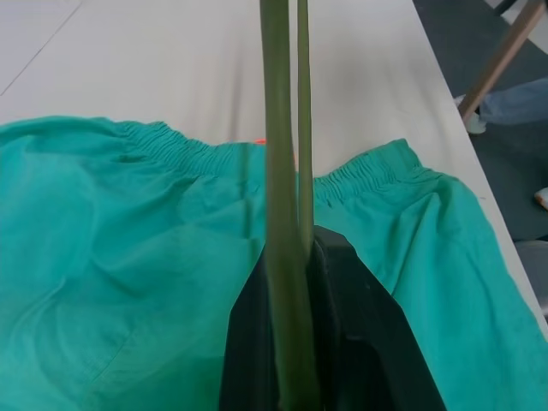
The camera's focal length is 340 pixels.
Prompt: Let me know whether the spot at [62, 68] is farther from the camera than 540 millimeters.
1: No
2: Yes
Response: 1

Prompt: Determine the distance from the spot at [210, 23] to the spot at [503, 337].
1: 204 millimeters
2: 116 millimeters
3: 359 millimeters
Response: 3

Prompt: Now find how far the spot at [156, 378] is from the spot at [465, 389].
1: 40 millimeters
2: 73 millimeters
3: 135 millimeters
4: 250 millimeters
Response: 3

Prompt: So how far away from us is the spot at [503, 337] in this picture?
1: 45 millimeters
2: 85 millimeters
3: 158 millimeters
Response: 3

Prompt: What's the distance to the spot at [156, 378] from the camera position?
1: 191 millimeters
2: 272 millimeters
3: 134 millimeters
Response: 3

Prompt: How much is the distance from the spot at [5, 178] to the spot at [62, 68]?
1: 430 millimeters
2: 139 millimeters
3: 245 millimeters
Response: 2

